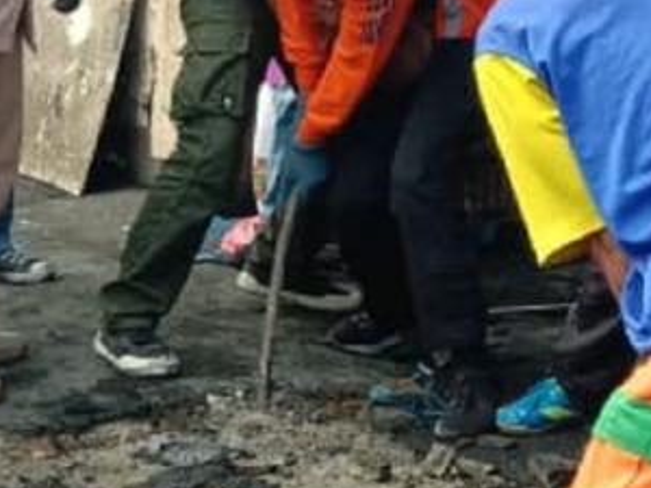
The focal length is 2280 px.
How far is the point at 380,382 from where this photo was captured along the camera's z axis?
6.57 m

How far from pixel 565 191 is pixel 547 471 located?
7.34 feet

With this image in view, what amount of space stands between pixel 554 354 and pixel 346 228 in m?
0.70

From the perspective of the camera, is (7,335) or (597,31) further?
(7,335)

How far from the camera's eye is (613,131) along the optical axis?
11.7ft

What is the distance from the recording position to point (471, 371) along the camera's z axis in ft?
20.3

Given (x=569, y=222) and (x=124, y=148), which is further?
(x=124, y=148)

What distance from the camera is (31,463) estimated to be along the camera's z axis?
586 cm

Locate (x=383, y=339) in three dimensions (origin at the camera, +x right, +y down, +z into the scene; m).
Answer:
(0.17, 0.29, 6.88)

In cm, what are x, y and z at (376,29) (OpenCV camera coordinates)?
(13, -56, 598)

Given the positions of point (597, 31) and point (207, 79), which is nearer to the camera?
point (597, 31)

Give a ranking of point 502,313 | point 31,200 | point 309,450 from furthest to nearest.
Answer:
point 31,200, point 502,313, point 309,450

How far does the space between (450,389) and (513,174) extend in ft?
8.47

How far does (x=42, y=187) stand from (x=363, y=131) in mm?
2775

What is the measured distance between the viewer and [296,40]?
626 cm

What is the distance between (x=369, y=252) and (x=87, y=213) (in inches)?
82.4

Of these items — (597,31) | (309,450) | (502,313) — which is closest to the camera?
(597,31)

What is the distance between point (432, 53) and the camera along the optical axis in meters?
6.25

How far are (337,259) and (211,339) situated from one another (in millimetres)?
911

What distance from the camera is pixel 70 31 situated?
899 centimetres

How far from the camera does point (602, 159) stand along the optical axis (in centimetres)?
358

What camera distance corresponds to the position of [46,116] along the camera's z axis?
902 cm

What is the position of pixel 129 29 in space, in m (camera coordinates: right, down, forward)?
(-0.75, -0.83, 8.77)
